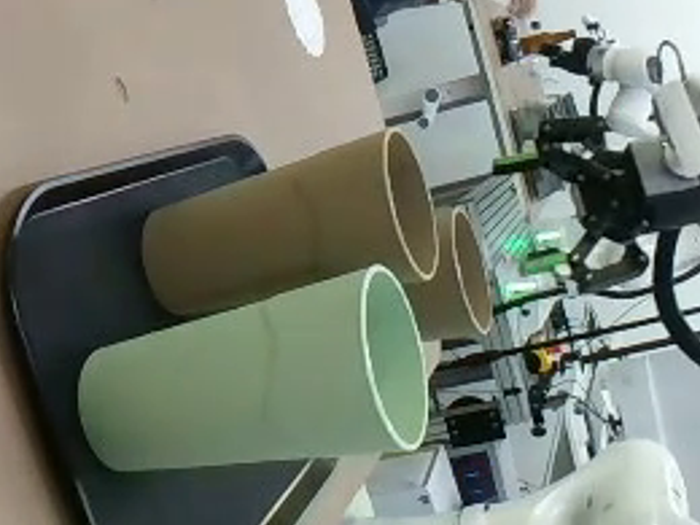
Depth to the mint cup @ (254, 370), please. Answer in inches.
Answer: 16.3 inches
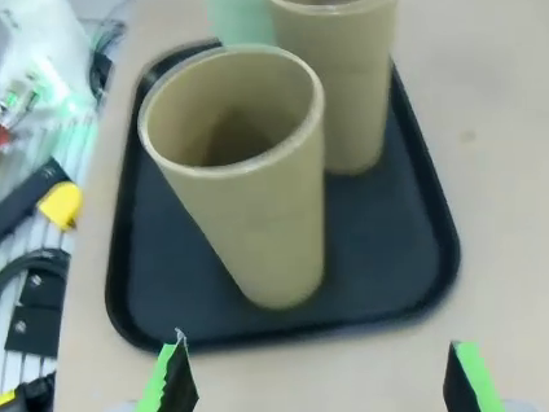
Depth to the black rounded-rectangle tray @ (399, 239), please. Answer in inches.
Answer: 13.2 inches
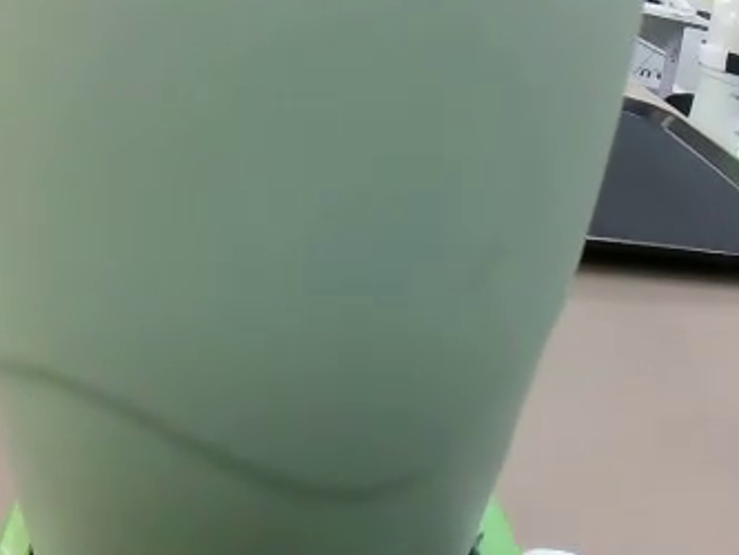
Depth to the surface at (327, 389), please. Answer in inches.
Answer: 2.8 inches
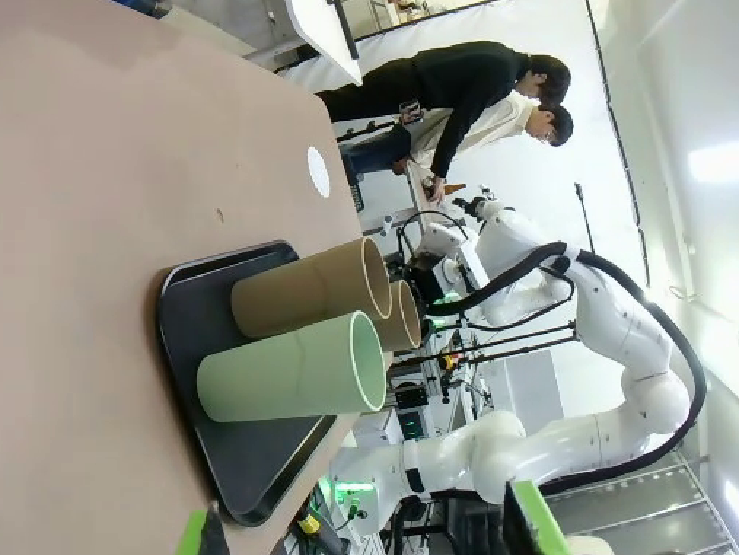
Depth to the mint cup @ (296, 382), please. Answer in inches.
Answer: 16.1 inches
